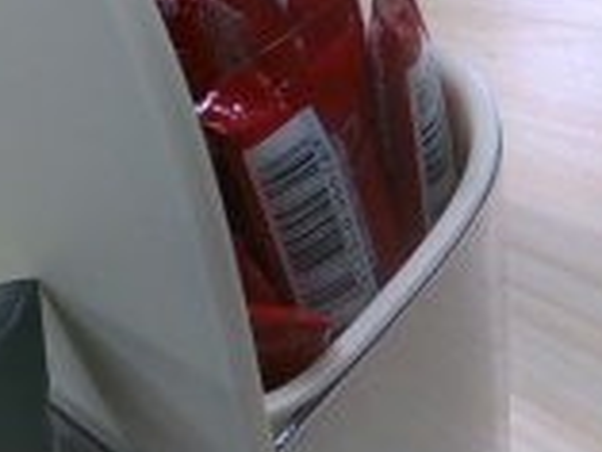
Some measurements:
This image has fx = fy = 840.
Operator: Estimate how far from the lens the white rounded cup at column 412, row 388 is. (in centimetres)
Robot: Approximately 11.1 cm.
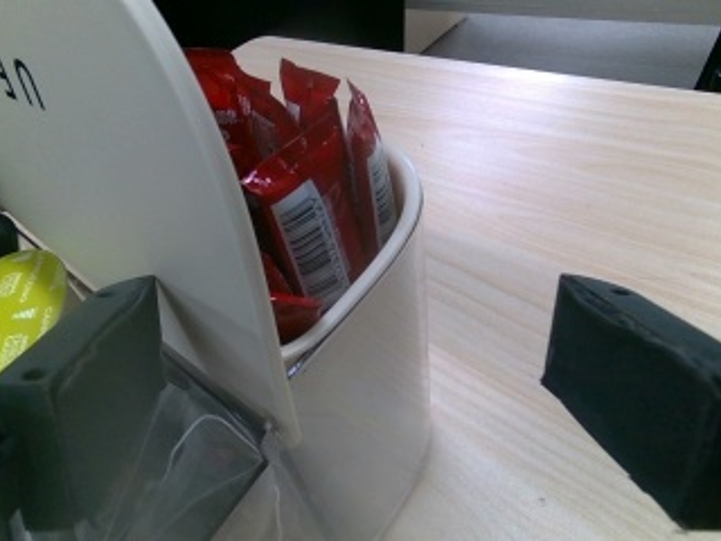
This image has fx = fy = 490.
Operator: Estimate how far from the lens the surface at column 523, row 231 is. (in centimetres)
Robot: Approximately 30.0 cm.
